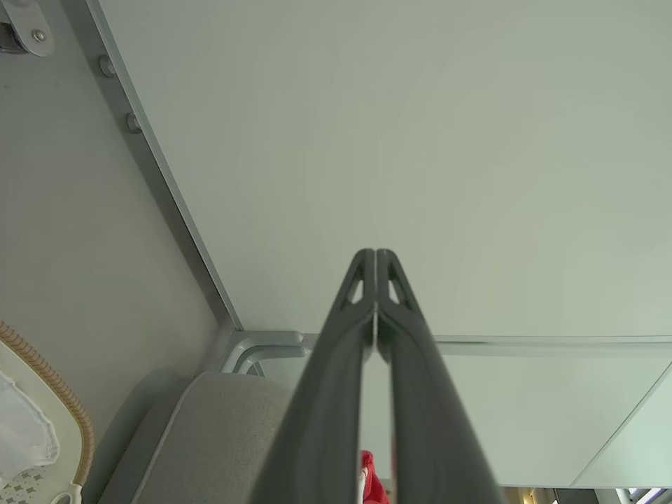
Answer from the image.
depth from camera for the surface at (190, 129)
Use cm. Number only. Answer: 59.5
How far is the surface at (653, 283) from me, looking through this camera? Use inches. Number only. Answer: 24.7
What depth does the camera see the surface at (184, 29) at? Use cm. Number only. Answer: 49.9
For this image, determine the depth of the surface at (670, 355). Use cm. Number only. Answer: 74.4
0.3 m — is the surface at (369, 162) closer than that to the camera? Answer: no
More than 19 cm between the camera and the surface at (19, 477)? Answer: yes
